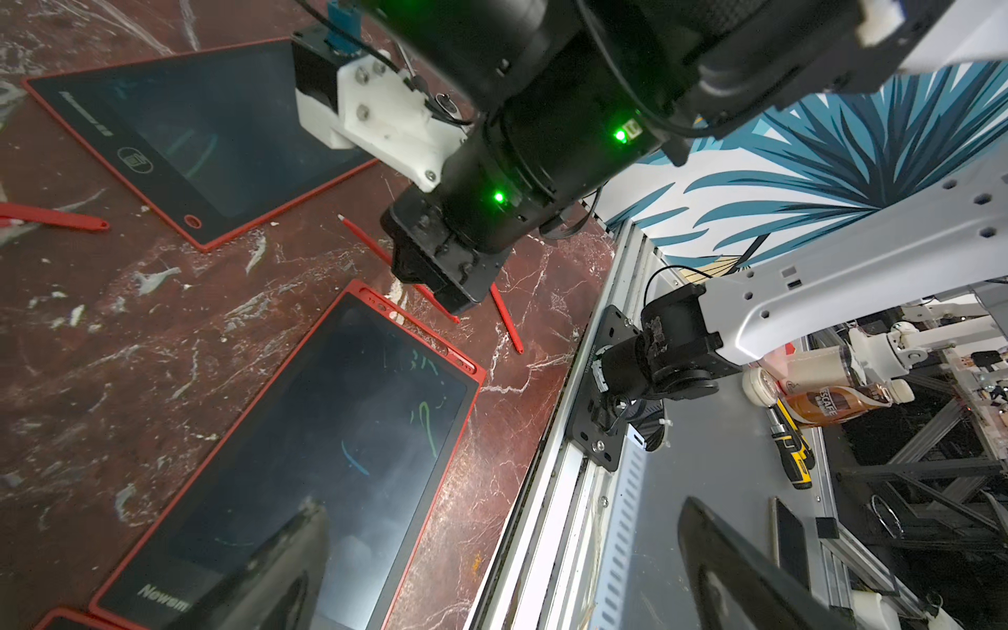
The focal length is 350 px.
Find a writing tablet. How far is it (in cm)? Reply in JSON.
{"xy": [344, 438], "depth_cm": 25.3}
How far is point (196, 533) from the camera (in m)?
0.20
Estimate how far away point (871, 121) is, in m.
0.43
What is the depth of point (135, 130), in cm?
25.3
